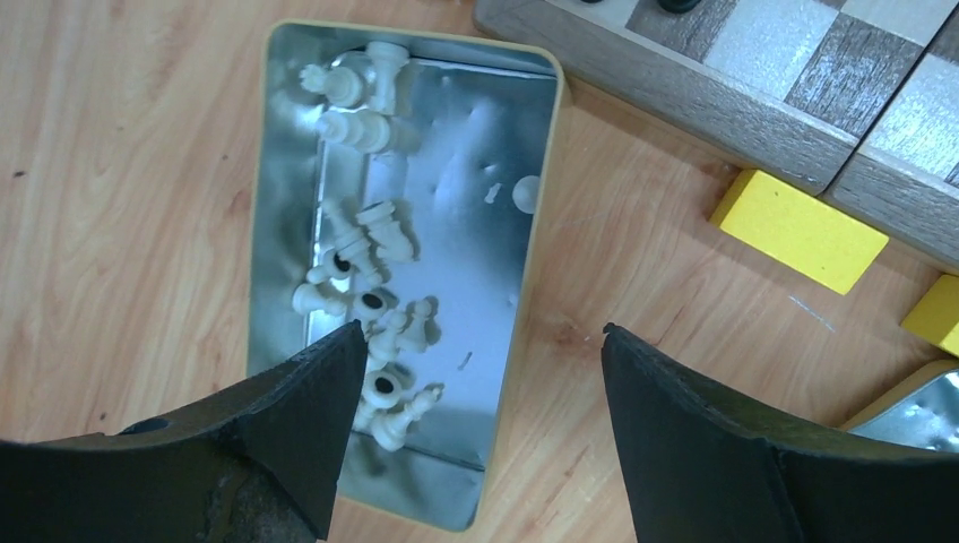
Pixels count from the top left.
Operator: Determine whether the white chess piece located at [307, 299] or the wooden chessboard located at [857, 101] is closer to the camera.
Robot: The wooden chessboard.
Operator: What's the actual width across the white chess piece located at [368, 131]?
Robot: 15 mm.
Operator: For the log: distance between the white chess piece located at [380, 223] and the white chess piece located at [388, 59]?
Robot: 68 mm.
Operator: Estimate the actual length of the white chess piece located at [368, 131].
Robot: 31 mm.
